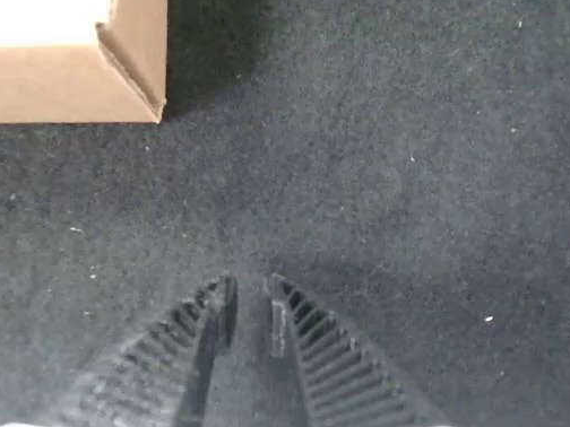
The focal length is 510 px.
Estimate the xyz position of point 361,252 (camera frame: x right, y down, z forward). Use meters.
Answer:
(0.021, 0.011, 0.144)

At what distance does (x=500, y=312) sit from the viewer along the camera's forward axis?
0.463ft

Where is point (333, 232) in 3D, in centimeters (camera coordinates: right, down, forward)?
(1.4, 0.5, 14.4)

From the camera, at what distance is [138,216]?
145 millimetres

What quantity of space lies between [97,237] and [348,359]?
0.267 ft

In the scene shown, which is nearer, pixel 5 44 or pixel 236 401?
pixel 5 44

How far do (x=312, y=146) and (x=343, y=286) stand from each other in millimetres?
41

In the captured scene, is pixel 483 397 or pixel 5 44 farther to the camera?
pixel 483 397

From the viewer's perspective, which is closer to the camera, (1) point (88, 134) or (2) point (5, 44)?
(2) point (5, 44)

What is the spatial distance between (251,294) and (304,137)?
0.154 feet

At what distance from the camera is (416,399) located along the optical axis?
3.54 inches

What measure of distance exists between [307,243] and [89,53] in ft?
0.247

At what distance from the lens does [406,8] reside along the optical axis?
0.149m

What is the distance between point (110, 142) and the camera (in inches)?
5.74

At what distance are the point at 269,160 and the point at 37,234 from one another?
0.223 ft

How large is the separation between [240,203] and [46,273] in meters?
0.057

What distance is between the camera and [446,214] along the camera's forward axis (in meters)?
0.145

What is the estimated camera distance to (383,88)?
0.484ft

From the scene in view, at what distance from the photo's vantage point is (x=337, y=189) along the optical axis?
14.5 cm

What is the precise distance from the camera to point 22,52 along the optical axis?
95 millimetres

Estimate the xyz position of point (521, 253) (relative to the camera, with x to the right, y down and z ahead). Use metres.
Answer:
(0.065, 0.011, 0.143)
